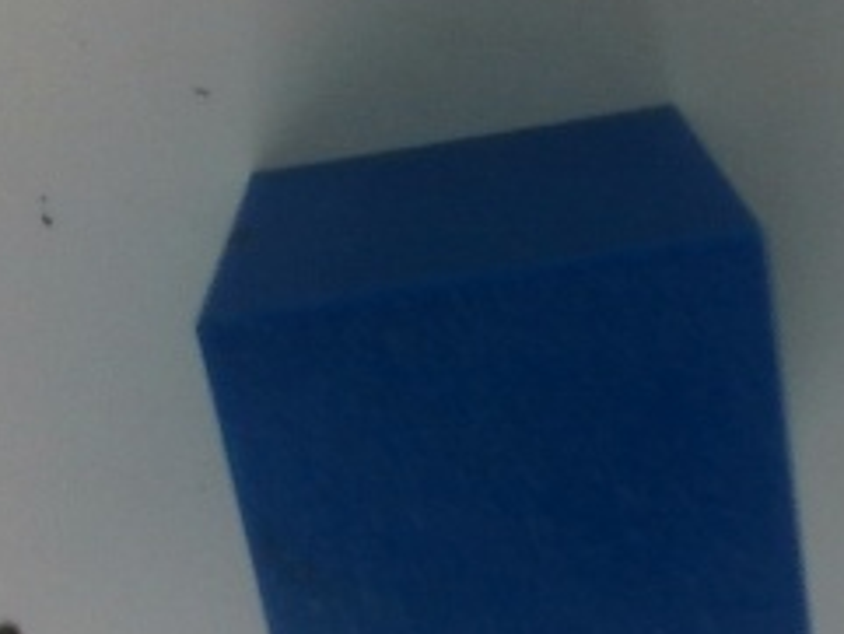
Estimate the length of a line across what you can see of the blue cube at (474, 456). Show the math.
Actual size ≈ 4.5 cm
Edge pixels: (240, 495), (779, 407)
Size in the image = √((779 - 240)² + (495 - 407)²) = 546 px
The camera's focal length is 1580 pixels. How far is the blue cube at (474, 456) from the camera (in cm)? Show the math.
Depth = focal length × actual size / size in the image = 1580 × 4.5 / 546 = 13.0 cm
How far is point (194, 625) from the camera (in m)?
0.189
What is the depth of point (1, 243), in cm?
17.3
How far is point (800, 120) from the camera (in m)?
0.173
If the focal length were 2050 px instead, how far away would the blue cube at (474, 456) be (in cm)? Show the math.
Depth = focal length × actual size / size in the image = 2050 × 4.5 / 546 = 16.9 cm
